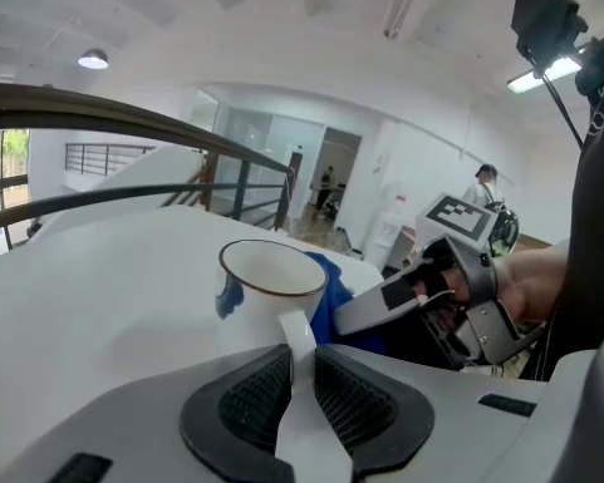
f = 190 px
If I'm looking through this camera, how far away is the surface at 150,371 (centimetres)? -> 11.1 cm
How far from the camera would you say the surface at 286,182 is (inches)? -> 104.9 in
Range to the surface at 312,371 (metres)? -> 0.094 m
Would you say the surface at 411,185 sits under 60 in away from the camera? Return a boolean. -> false
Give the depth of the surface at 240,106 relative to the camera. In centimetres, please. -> 378.6 cm
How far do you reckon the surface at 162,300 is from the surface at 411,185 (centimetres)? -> 330.4 cm
